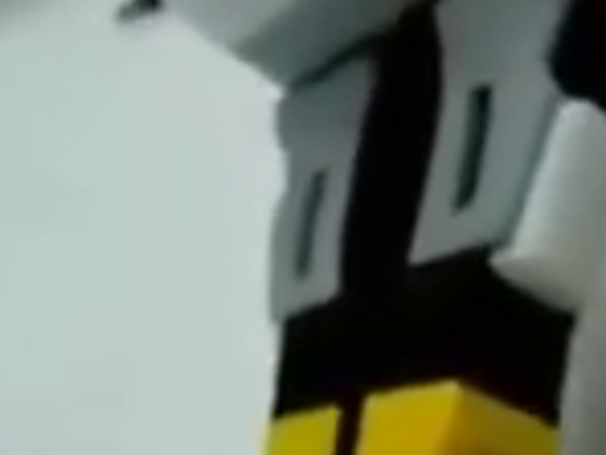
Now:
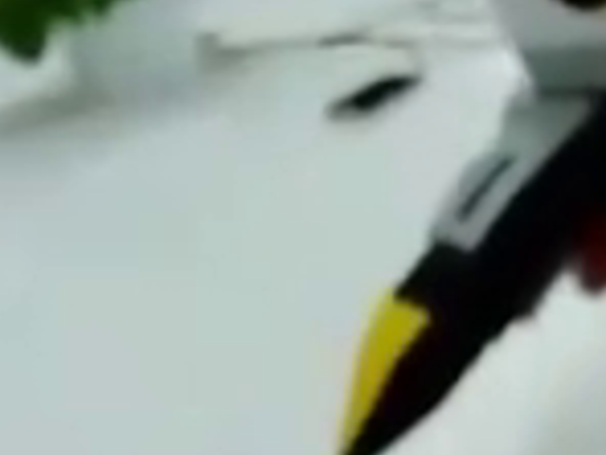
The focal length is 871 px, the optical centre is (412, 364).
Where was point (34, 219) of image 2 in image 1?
out of view
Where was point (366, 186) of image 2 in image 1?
[155, 86]
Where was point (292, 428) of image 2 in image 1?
[60, 384]
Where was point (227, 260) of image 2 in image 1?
out of view
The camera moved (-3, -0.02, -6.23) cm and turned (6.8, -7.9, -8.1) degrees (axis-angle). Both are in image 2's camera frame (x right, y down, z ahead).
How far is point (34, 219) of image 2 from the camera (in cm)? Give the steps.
Same point in image 1: out of view, so can't triangulate
Depth by eye ≈ 55.6 cm
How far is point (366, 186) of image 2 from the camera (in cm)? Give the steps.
Same point in image 1: (155, 86)
Lens distortion: too large to triangulate
Depth by eye ≈ 54.0 cm
